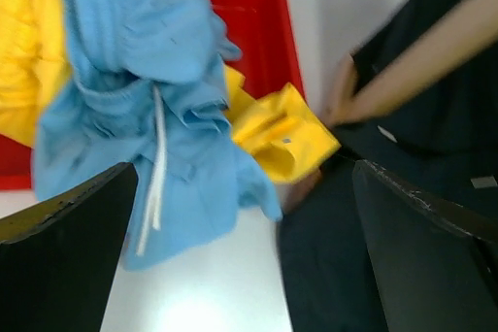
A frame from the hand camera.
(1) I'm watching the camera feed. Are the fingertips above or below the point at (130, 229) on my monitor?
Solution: above
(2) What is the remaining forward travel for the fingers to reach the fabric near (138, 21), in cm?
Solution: 24.4cm
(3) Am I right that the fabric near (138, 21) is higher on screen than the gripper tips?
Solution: yes
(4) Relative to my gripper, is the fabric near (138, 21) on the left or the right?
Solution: left
